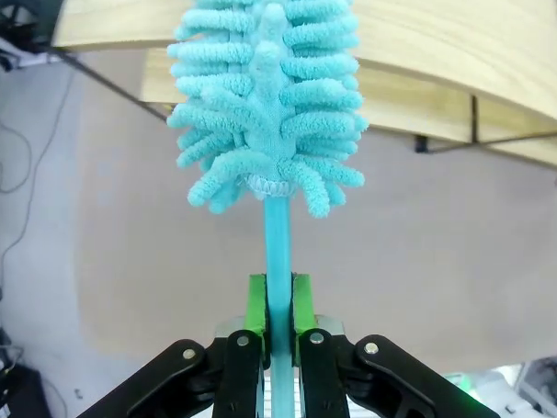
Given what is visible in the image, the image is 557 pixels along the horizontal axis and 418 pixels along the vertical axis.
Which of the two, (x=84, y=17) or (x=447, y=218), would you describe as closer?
(x=84, y=17)

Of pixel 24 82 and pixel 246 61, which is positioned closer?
pixel 246 61

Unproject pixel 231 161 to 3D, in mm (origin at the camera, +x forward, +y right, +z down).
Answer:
(106, -15, -15)

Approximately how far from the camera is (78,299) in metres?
0.53

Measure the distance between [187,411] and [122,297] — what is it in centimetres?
50.8

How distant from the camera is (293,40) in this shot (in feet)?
0.36

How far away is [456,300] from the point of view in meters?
0.56

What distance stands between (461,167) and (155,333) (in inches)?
24.38

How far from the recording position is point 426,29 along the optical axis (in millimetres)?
173

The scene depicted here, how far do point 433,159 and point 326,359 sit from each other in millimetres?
518

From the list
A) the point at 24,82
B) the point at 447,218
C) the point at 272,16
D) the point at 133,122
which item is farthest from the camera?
the point at 24,82

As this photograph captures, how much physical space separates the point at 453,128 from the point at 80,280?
0.64 m

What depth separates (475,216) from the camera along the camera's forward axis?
0.54 metres

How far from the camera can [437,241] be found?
0.54m

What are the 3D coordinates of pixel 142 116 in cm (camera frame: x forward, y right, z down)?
(49.7, -22.1, -15.1)

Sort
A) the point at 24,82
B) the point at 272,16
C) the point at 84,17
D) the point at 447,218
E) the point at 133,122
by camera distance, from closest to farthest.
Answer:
the point at 272,16, the point at 84,17, the point at 133,122, the point at 447,218, the point at 24,82

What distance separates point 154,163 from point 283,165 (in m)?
0.45

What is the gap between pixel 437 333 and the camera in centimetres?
56.2

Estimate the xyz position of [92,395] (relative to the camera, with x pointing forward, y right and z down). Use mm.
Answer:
(1459, -1043, 1046)

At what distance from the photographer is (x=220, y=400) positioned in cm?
7.8

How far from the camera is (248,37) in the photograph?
0.10 metres

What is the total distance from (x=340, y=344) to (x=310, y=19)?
0.379 feet

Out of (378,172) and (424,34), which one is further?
(378,172)
